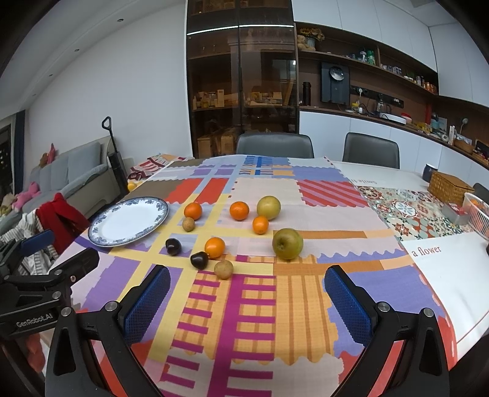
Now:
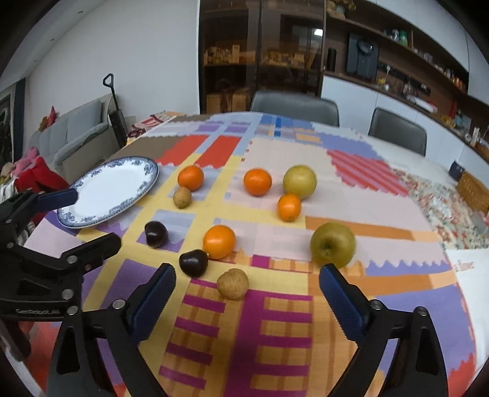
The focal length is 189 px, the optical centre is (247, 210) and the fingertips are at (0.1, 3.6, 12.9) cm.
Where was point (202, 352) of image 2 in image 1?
[206, 311]
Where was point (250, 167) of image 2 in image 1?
[234, 201]
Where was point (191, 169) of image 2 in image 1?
[193, 205]
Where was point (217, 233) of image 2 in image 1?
[213, 241]
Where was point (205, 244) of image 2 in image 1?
[206, 249]
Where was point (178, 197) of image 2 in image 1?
[186, 224]
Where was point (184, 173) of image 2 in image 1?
[188, 208]
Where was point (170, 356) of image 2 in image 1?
[185, 315]
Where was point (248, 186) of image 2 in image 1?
[232, 214]
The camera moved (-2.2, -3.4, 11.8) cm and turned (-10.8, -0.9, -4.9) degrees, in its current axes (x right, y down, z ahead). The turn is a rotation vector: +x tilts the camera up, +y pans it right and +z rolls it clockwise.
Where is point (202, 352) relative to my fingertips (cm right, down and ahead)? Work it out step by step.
Match in image 1: (206, 311)
Lens distortion: too large to triangulate
Depth ≈ 11.8 cm
Right of the camera ≈ -3.6 cm
Down from the camera ≈ 11.6 cm
Offset = (right, down, depth) - fingertips = (-3.6, 11.6, 11.8) - (0.1, 3.6, 12.9) = (-3.7, 8.0, -1.1) cm
Between the fingers? no
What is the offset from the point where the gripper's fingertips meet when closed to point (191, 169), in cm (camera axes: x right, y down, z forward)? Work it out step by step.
Match in image 1: (193, 205)
Lens distortion: small
Corrected for the turn = (193, 205) rotated by (10.8, 0.9, 4.9) degrees = (197, 164)
Shift in x = 197 - 191 = 6 px, too small to triangulate
Depth ≈ 26.1 cm
Right of the camera ≈ -8.1 cm
Down from the camera ≈ -5.9 cm
Offset = (right, down, depth) - fingertips = (-8.1, -5.9, 26.1) - (0.1, 3.6, 12.9) = (-8.2, -9.5, 13.2) cm
Between the fingers? no
